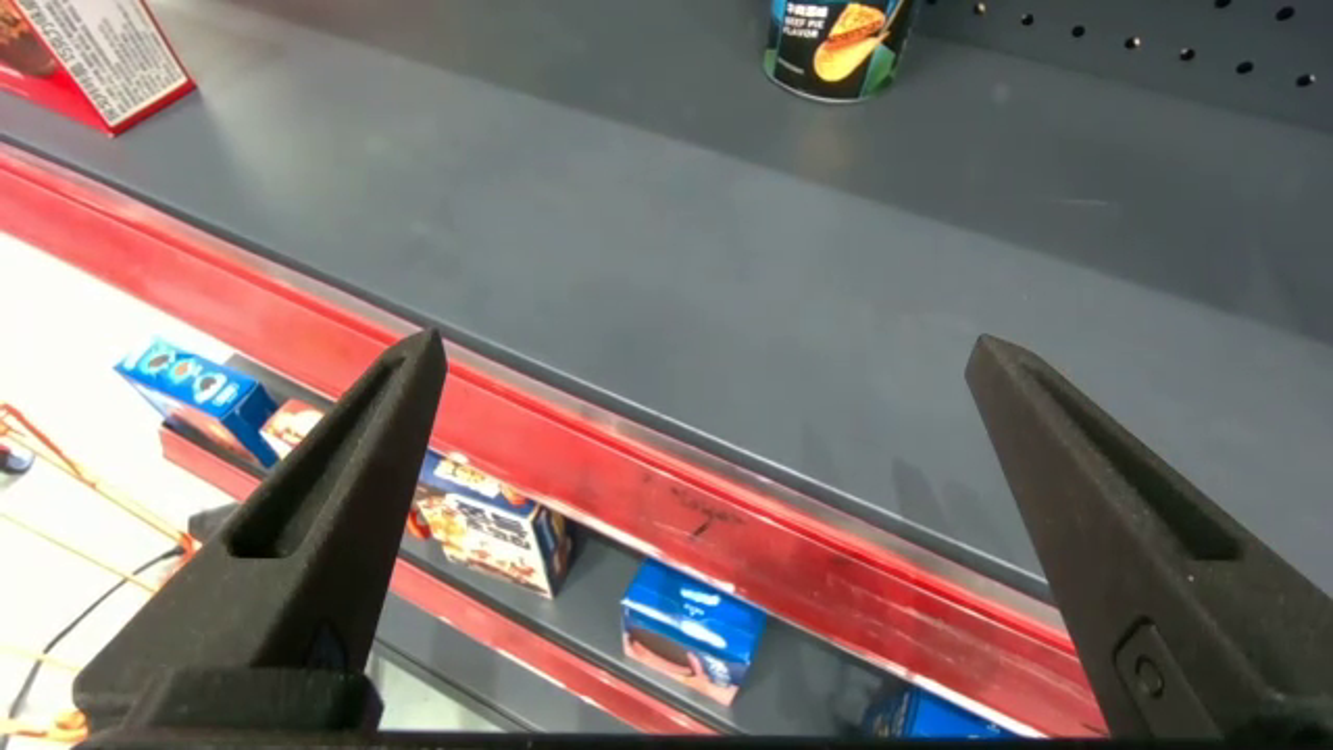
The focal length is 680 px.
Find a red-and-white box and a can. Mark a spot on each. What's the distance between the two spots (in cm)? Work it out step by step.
Red-and-white box: at (90, 63), depth ≈ 29.8 cm
Can: at (836, 38), depth ≈ 32.6 cm
Gap across the image ≈ 33.6 cm
Depth gap = 32.6 − 29.8 = 2.8 cm
Straight-line distance = √(gap across the image² + depth gap²) = √(33.6² + 2.8²) = 33.7 cm
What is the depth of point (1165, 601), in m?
0.075
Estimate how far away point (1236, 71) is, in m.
0.342
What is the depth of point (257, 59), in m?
0.366
